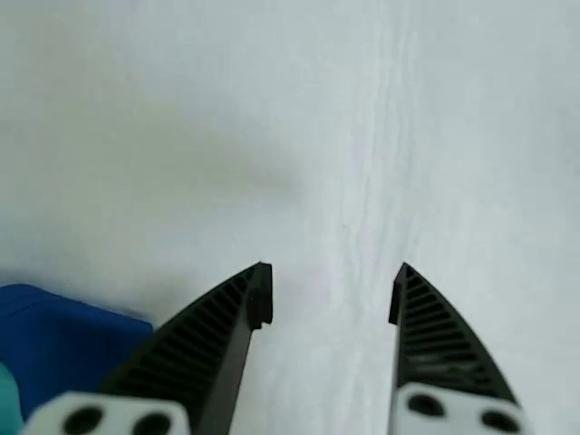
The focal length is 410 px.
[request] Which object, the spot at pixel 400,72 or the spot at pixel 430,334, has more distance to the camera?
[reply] the spot at pixel 400,72
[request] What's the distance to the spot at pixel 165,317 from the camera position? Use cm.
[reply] 19.3 centimeters
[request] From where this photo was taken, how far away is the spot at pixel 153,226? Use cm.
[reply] 18.5 centimeters
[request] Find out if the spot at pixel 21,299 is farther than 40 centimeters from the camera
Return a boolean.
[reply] false
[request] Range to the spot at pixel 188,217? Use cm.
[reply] 18.3 centimeters
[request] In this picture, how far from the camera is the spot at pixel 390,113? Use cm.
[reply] 16.5 centimeters
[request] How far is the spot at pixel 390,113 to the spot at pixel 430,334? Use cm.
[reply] 9.7 centimeters
